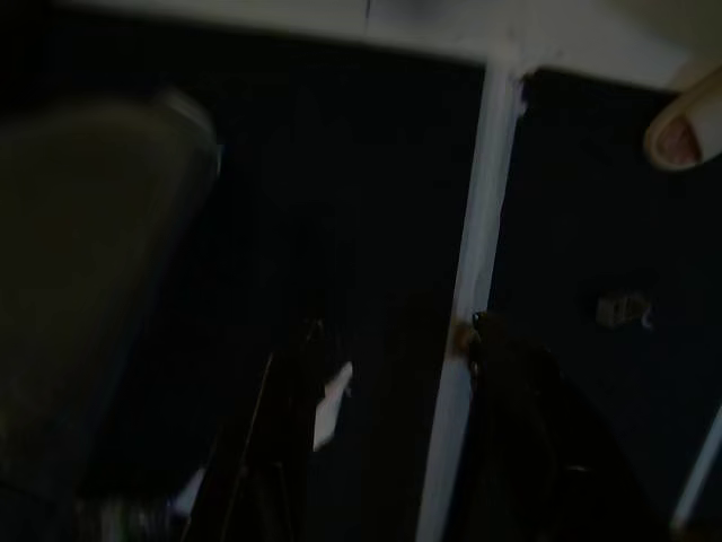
pixel (438, 112) vs pixel (510, 299) nearer: pixel (438, 112)
line length pixel (438, 112) to pixel (649, 296): 36 centimeters
pixel (467, 295) camera range: 55 centimeters
pixel (461, 201) to pixel (574, 290) straight line: 19 centimeters
depth of pixel (310, 253): 49 centimeters
